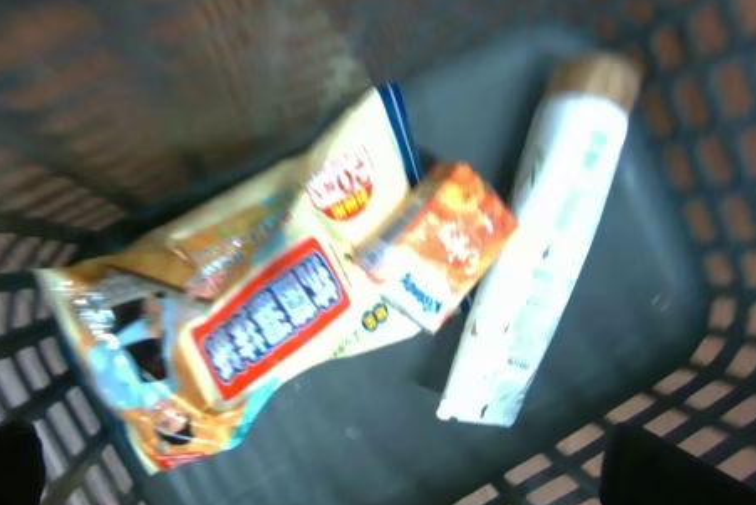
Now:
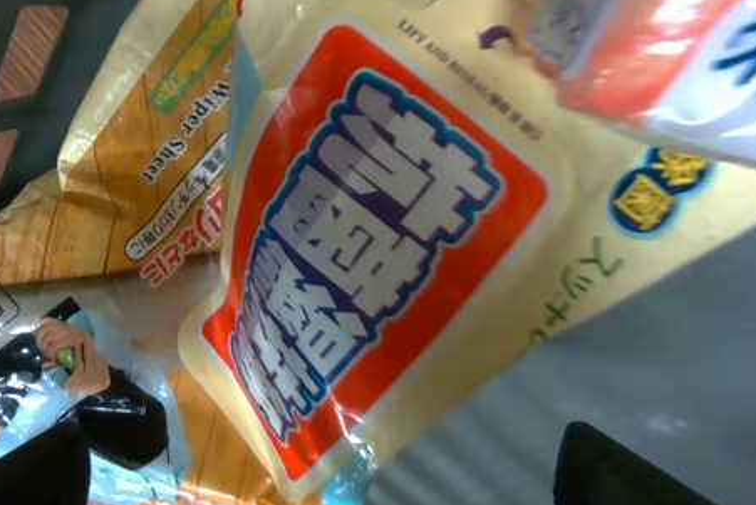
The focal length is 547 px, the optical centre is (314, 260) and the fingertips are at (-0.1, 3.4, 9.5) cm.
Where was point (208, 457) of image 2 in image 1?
[183, 387]
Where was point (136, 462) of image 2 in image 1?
[154, 377]
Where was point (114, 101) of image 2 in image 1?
[205, 225]
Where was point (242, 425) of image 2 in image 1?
[199, 376]
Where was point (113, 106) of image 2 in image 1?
[203, 226]
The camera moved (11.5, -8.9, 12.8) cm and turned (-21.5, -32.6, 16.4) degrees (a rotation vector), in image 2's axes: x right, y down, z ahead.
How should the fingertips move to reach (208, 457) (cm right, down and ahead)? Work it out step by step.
Same point in image 1: (183, 387)
Lens distortion: small
With the camera's turn undone = (183, 387) rotated by (21.5, 32.6, -16.4) degrees = (515, 162)
Disparity in x = 515 - 208 = 307 px
Pixels from centre = 515 - 314 = 201 px
Depth = (focal length · move right - pixels from centre · move ahead) / disparity = (547 · 11.5 - 201 · 12.8) / 307 = (6290.5 - 2572.8) / 307 = 3717.7 / 307 = 12.1 cm
Right of the camera = (x - centre x) · depth / focal length = (208 - 314) · 12.1 / 547 = -2.3 cm
Down from the camera = (y - centre y) · depth / focal length = (457 - 260) · 12.1 / 547 = 4.4 cm
Offset = (right, down, depth) - fingertips = (-2.3, 4.4, 12.1) - (-0.1, 3.4, 9.5) = (-2.2, 1.0, 2.6) cm
Between the fingers? no
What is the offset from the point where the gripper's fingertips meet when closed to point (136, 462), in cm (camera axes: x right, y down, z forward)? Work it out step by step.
Same point in image 1: (154, 377)
Lens distortion: small
With the camera's turn undone = (154, 377) rotated by (21.5, 32.6, -16.4) degrees = (483, 160)
Disparity in x = 483 - 136 = 347 px
Pixels from centre = 483 - 314 = 169 px
Depth = (focal length · move right - pixels from centre · move ahead) / disparity = (547 · 11.5 - 169 · 12.8) / 347 = (6290.5 - 2163.2) / 347 = 4127.3 / 347 = 11.9 cm
Right of the camera = (x - centre x) · depth / focal length = (136 - 314) · 11.9 / 547 = -3.9 cm
Down from the camera = (y - centre y) · depth / focal length = (462 - 260) · 11.9 / 547 = 4.4 cm
Offset = (right, down, depth) - fingertips = (-3.9, 4.4, 11.9) - (-0.1, 3.4, 9.5) = (-3.8, 1.0, 2.4) cm
Between the fingers? no
